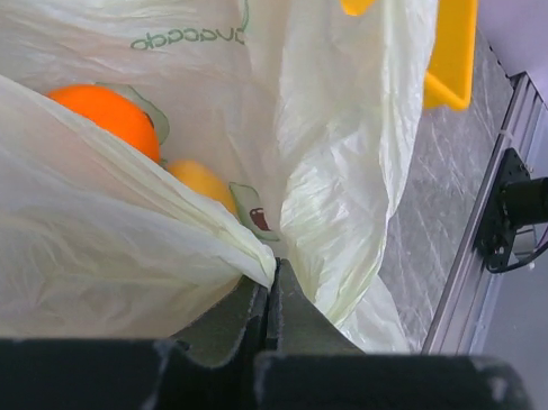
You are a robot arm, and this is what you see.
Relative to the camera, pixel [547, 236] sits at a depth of 0.66 metres.
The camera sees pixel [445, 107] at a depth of 0.58 metres.
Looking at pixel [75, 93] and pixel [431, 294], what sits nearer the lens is pixel [75, 93].
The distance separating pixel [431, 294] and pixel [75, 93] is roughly 0.41 metres.
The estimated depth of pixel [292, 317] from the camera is 0.09 metres.
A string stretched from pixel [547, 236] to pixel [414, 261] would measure 0.32 metres.
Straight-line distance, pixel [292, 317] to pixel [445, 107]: 0.56 metres.
